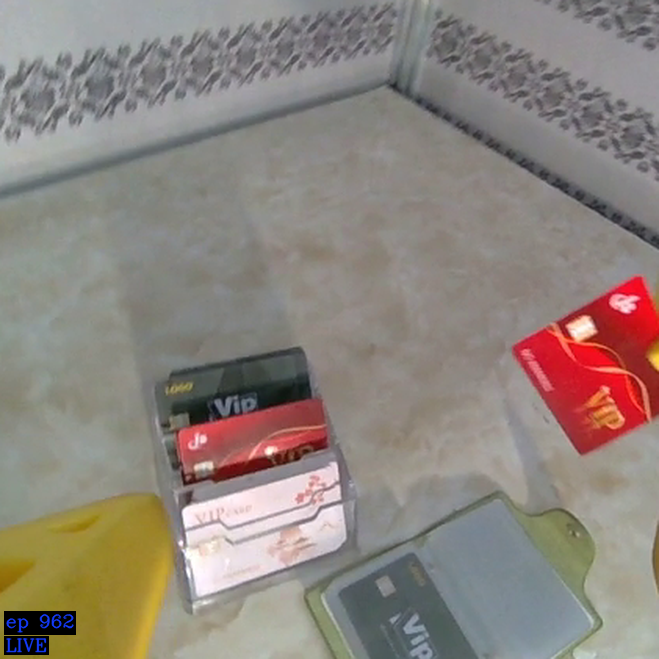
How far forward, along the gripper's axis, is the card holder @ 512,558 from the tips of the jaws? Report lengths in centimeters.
21.6 centimetres
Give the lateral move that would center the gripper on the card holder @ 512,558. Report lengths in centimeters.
6.6 centimetres to the right
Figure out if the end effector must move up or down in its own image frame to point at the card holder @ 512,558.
down
